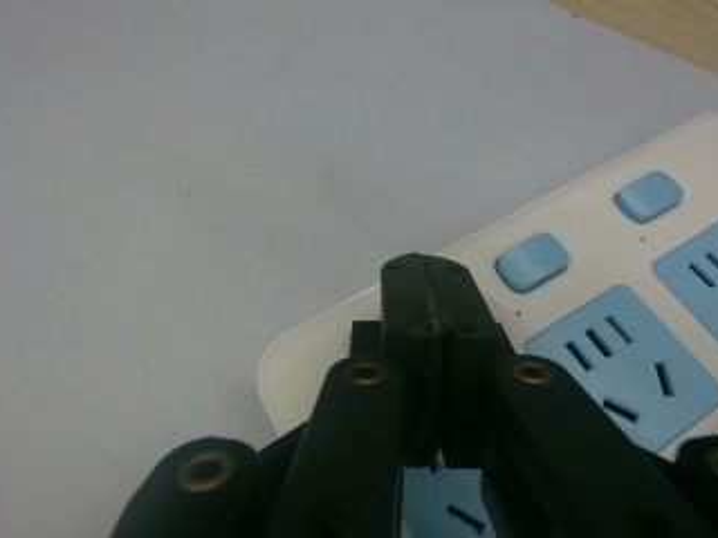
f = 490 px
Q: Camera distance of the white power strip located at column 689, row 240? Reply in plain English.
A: The depth is 12.3 cm.
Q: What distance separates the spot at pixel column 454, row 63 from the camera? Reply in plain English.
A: Maybe 20.3 cm.
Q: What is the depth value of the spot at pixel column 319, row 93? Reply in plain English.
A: The depth is 19.6 cm.
